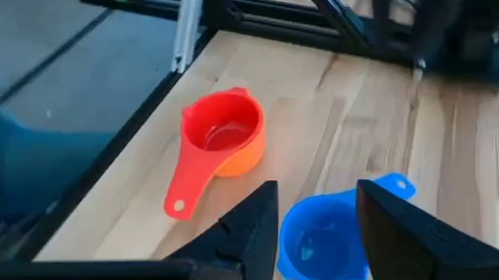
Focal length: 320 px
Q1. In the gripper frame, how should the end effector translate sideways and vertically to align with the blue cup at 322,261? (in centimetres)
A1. right 1.7 centimetres, then down 14.5 centimetres

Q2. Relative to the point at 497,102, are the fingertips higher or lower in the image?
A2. lower

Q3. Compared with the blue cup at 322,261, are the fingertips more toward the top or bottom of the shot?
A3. top

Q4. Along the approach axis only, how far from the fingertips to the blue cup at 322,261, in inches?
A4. roughly 5.1 inches

